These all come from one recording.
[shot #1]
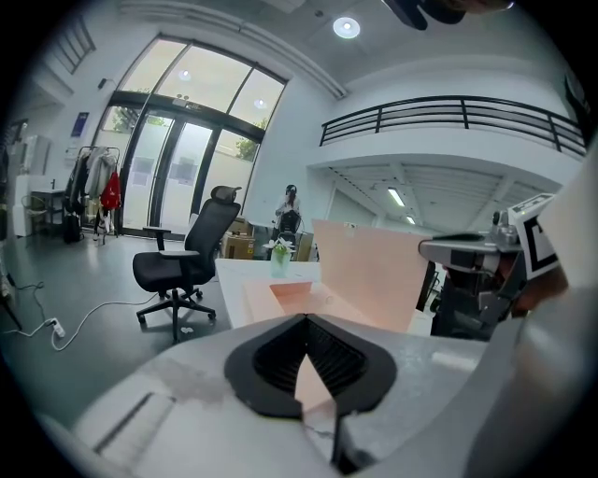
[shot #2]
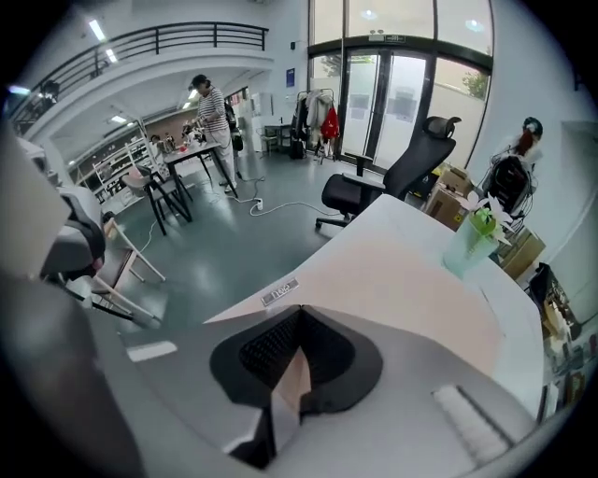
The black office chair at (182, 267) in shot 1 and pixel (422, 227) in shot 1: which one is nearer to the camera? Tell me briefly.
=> The nearer one is the black office chair at (182, 267) in shot 1.
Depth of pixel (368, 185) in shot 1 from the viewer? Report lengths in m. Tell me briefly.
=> I'd say 3.74 meters.
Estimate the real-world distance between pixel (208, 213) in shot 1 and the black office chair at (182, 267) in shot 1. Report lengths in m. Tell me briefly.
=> Around 0.57 meters.
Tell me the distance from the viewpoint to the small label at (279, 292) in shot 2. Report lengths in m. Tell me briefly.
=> The small label at (279, 292) in shot 2 sits about 0.17 meters away.
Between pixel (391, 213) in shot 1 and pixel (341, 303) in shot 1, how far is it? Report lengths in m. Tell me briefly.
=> Somewhere around 6.25 meters.
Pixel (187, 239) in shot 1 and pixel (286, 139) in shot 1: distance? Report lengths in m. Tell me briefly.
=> roughly 2.90 meters
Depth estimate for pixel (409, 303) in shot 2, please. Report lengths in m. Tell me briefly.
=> Approximately 0.15 meters.
